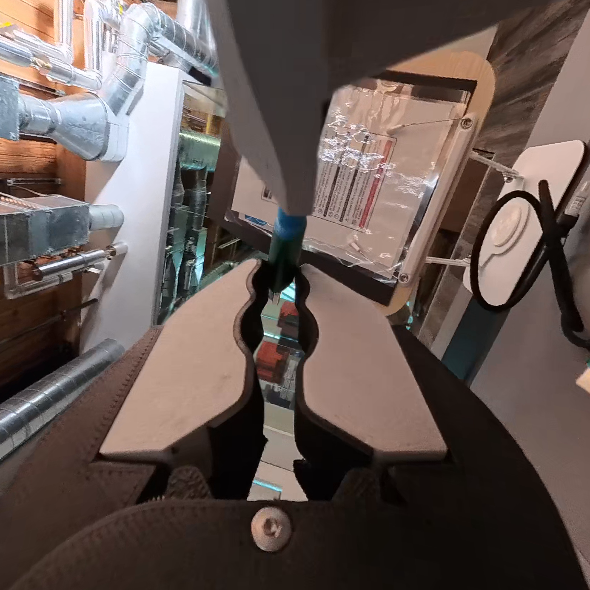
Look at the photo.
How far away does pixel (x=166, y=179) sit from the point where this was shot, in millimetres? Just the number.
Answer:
2805
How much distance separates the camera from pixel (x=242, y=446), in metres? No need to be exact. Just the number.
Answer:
0.07
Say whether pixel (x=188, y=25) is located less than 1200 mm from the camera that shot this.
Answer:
nope
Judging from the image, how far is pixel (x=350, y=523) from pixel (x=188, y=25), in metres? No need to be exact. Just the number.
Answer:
3.87
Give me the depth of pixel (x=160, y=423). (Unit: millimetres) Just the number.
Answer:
68
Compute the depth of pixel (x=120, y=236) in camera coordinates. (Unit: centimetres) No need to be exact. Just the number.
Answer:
303
